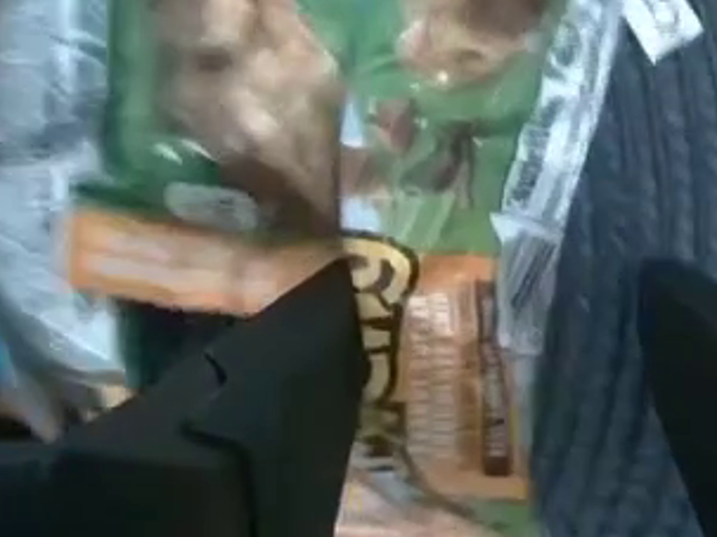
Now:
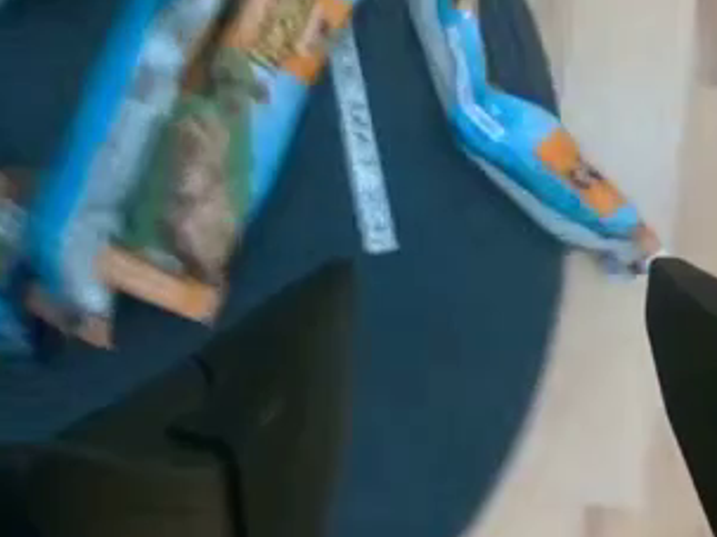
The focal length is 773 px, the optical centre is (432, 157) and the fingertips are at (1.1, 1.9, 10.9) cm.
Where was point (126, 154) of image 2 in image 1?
out of view
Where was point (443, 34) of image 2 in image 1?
out of view
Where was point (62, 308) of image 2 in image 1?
[42, 391]
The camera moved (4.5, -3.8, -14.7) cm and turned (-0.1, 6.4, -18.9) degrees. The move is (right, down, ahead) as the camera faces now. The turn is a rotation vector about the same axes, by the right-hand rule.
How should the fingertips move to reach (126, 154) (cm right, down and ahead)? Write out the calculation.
Same point in image 1: out of view, so can't triangulate
Estimated depth ≈ 24.5 cm
Right of the camera = (x − centre x) × depth / focal length = (126 − 432) × 24.5 / 773 = -9.7 cm
Down from the camera = (y − centre y) × depth / focal length = (154 − 157) × 24.5 / 773 = -0.1 cm
Offset = (right, down, depth) − fingertips = (-9.7, -0.1, 24.5) − (1.1, 1.9, 10.9) = (-10.8, -2.0, 13.6) cm
Between the fingers? no
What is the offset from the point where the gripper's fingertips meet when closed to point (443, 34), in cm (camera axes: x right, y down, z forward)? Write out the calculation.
Same point in image 1: out of view, so can't triangulate
Estimated depth ≈ 24.3 cm
Right of the camera = (x − centre x) × depth / focal length = (443 − 432) × 24.3 / 773 = 0.3 cm
Down from the camera = (y − centre y) × depth / focal length = (34 − 157) × 24.3 / 773 = -3.9 cm
Offset = (right, down, depth) − fingertips = (0.3, -3.9, 24.3) − (1.1, 1.9, 10.9) = (-0.8, -5.8, 13.4) cm
Between the fingers? no
